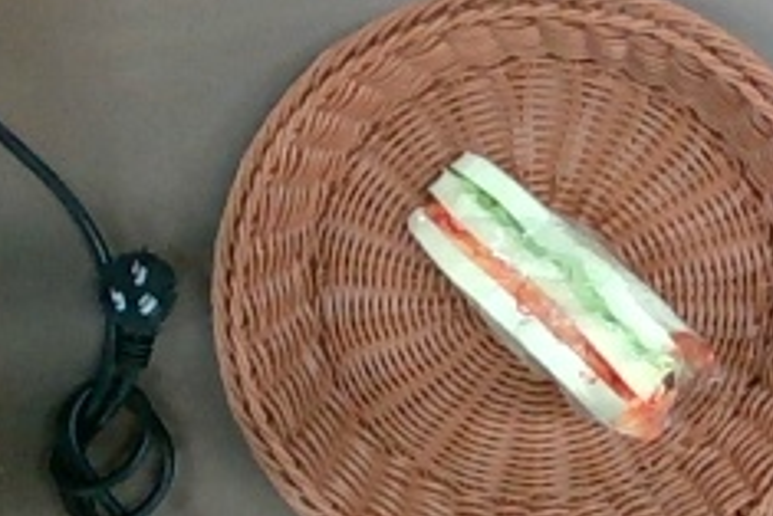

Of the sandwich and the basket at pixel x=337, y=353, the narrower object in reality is the sandwich.
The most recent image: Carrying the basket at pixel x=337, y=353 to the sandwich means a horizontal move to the right in the frame.
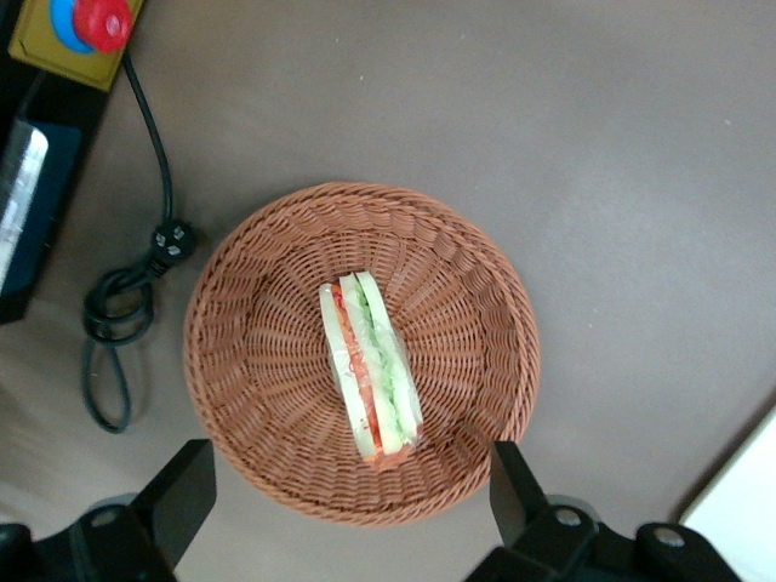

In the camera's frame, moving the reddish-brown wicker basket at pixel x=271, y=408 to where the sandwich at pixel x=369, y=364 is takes 3.9 in right, 2.2 in up and 3.9 in back.
